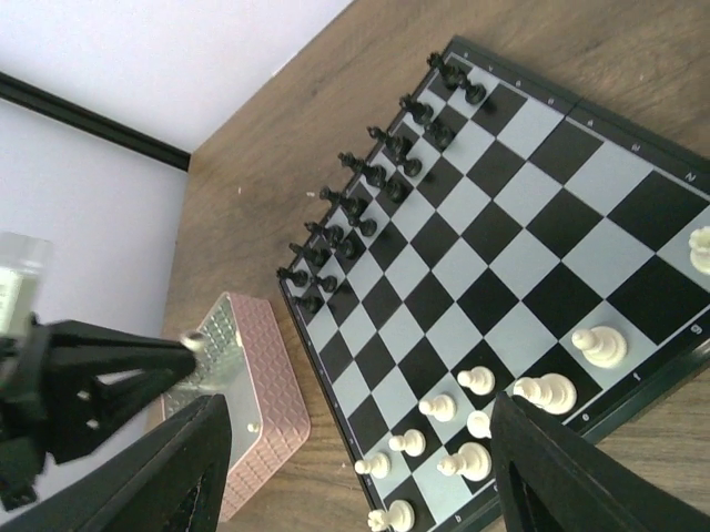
(1) Check whether the board at column 546, row 227 sits less than 0.14 m away from the jaw tips.
Solution: No.
(2) Horizontally speaking, is the cream-white pawn at column 602, row 346 right of the tool tip?
Solution: Yes.
(3) Teleop question: on the wrist feed, do I drive up or down to aim at the small white pawn at column 472, row 462?
Solution: Down.
(4) Test item: indicate whether the small white pawn at column 472, row 462 is located left or right of the gripper.
Solution: Right.
